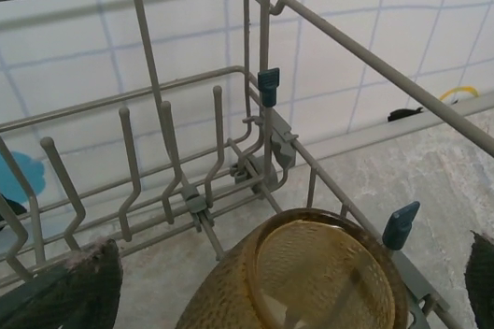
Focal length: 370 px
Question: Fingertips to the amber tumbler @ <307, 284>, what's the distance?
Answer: 1.0 cm.

